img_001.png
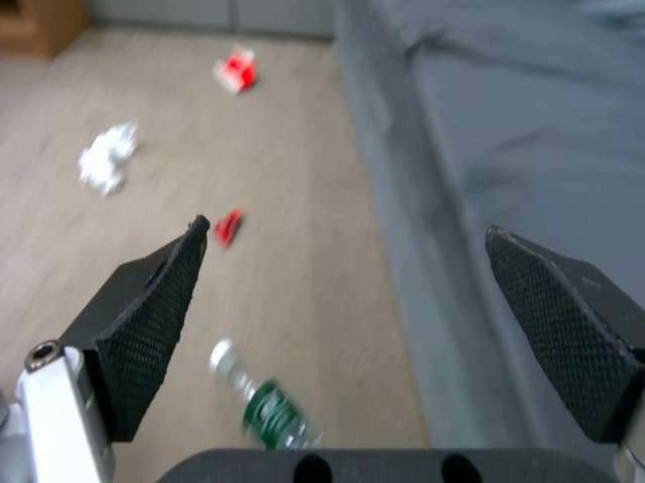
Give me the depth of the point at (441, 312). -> From the lens, the point at (441, 312) is about 33.3 cm away.
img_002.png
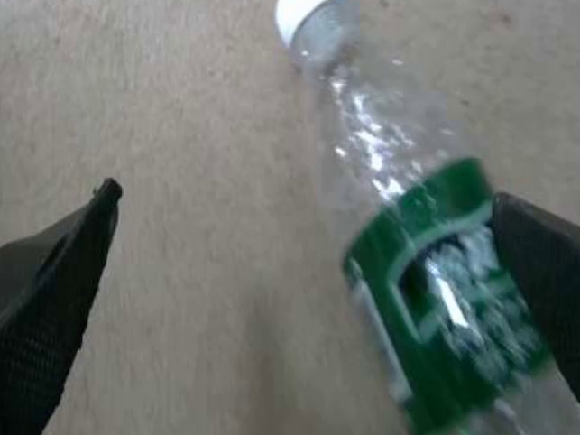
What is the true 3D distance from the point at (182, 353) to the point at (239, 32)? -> The 3D distance between the point at (182, 353) and the point at (239, 32) comes to 11.3 cm.
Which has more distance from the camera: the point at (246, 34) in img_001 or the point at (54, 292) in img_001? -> Measured from the camera, the farther of the point at (54, 292) in img_001 and the point at (246, 34) in img_001 is the point at (246, 34) in img_001.
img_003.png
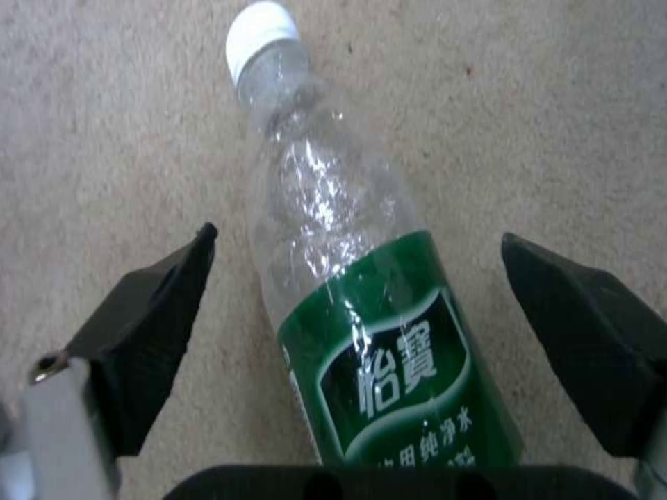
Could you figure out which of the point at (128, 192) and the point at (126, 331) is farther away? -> Between the point at (128, 192) and the point at (126, 331), the object deeper in the scene is the point at (128, 192).
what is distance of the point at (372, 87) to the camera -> From where the picture was taken, the point at (372, 87) is about 16.9 cm away.
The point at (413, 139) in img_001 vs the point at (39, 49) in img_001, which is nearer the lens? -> Checking the point at (413, 139) in img_001 against the point at (39, 49) in img_001, the one with less depth is the point at (413, 139) in img_001.
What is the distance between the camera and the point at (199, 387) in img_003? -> Measured from the camera, the point at (199, 387) in img_003 is 14.5 cm away.
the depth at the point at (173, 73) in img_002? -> Looking through the camera, the point at (173, 73) in img_002 is about 20.5 cm away.
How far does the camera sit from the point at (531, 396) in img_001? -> Measured from the camera, the point at (531, 396) in img_001 is 18.6 cm away.
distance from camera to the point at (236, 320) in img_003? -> Looking through the camera, the point at (236, 320) in img_003 is about 15.0 cm away.
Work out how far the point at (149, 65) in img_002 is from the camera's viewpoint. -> Seen from the camera, the point at (149, 65) in img_002 lies at a depth of 20.6 cm.
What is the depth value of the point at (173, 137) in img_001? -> From where the picture was taken, the point at (173, 137) in img_001 is about 81.0 cm away.
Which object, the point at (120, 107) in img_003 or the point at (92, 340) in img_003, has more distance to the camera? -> Seen from the camera, of the point at (120, 107) in img_003 and the point at (92, 340) in img_003 the further one is the point at (120, 107) in img_003.
